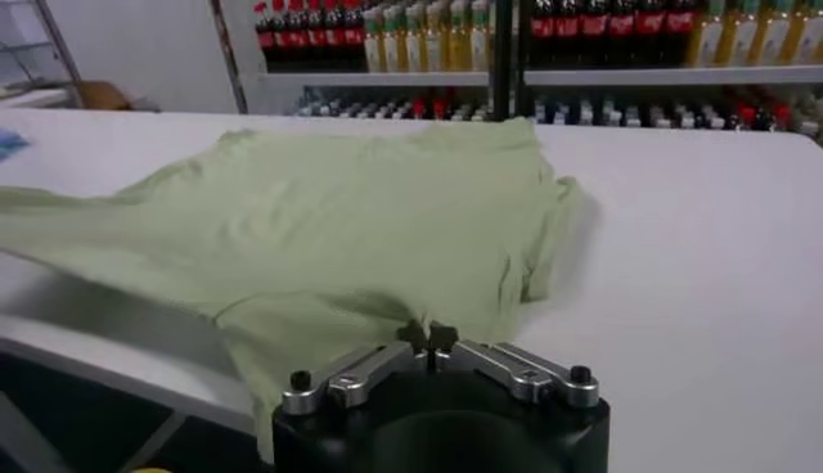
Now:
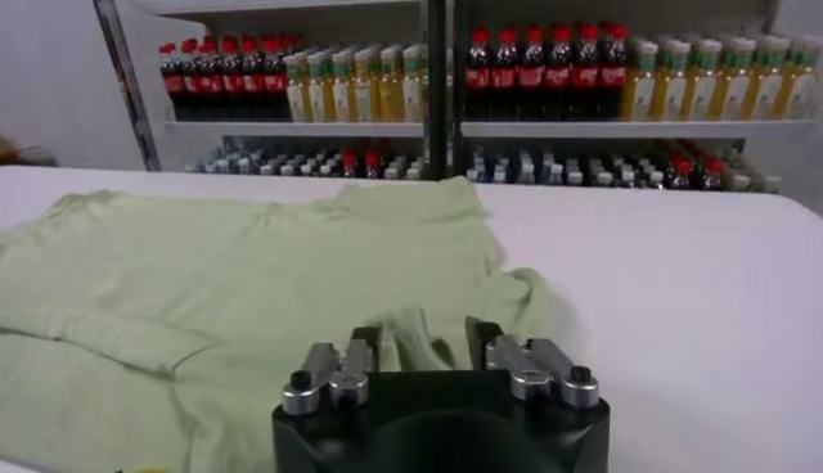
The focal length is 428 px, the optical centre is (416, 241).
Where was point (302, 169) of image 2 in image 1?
[377, 115]
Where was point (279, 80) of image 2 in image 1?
[358, 33]
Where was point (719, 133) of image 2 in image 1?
[790, 77]
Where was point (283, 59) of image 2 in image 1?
[361, 14]
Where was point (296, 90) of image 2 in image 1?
[372, 43]
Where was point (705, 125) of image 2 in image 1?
[775, 70]
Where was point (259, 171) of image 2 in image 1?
[338, 118]
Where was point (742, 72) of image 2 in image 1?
[821, 13]
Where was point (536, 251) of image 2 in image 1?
[574, 173]
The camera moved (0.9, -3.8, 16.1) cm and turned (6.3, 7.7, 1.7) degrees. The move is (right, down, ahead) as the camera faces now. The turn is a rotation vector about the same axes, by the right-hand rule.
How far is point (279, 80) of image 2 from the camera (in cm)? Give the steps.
Match in image 1: (358, 33)
Lens distortion: small
Corrected for the turn = (358, 33) rotated by (-6.3, -7.7, -1.7) degrees = (297, 86)
Shift in x = 297 − 279 = 18 px
Pixels from centre = 297 − 416 = -119 px
Depth = (focal length × move right − pixels from centre × move ahead) / shift = (428 × 0.9 − (-119) × 16.1) / 18 = (385.2 − (-1915.9)) / 18 = 2301.1 / 18 = 127.8 cm
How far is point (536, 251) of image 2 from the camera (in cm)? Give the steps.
Match in image 1: (574, 173)
Lens distortion: small
Corrected for the turn = (574, 173) rotated by (-6.3, -7.7, -1.7) degrees = (509, 219)
Shift in y = 219 − 251 = -32 px
Pixels from centre = 219 − 241 = -22 px
Depth = (focal length × move down − pixels from centre × move ahead) / shift = (428 × (-3.8) − (-22) × 16.1) / (-32) = (-1626.4 − (-354.2)) / (-32) = -1272.2 / (-32) = 39.8 cm
